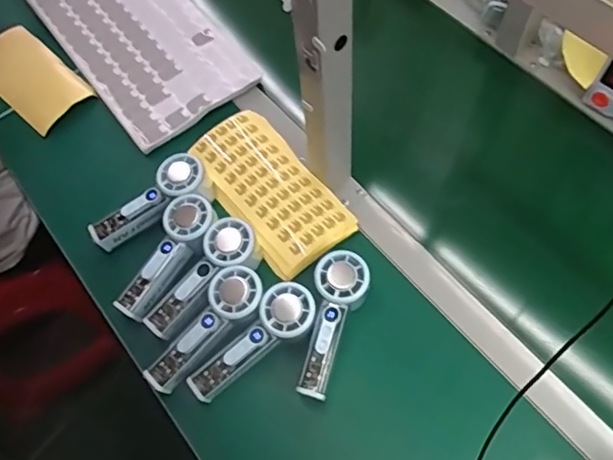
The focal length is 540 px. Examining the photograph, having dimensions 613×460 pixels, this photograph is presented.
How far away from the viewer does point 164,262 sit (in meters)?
0.62

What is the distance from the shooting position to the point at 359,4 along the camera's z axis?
3.263 feet

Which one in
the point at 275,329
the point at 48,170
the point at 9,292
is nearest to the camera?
the point at 275,329

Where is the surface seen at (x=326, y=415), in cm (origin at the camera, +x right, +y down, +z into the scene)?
(2.2, 20.4, 60.2)

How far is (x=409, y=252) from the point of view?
69.3cm

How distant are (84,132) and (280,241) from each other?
35.5cm

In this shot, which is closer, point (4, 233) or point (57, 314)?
point (4, 233)

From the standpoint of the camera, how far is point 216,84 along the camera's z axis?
0.77m

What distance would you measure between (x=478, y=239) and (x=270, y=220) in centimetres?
41.3

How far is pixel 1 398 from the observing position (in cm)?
141.4

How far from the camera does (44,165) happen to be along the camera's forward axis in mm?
789

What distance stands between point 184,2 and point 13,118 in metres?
0.32

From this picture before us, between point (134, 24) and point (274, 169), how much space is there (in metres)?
0.36

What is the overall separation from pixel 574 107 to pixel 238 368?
558 mm

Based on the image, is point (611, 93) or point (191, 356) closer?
point (191, 356)

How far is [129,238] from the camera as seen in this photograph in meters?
0.67

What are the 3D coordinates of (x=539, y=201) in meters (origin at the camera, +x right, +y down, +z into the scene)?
(0.351, -0.042, 0.808)

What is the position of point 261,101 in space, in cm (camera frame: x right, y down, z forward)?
(-6.5, -18.5, 77.3)

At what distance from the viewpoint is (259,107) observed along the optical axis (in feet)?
2.54

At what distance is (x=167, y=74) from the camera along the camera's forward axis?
2.556 feet

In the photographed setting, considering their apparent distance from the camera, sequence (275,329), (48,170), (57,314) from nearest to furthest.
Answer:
(275,329)
(48,170)
(57,314)

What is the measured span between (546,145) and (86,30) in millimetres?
716

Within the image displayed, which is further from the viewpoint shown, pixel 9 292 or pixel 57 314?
pixel 57 314
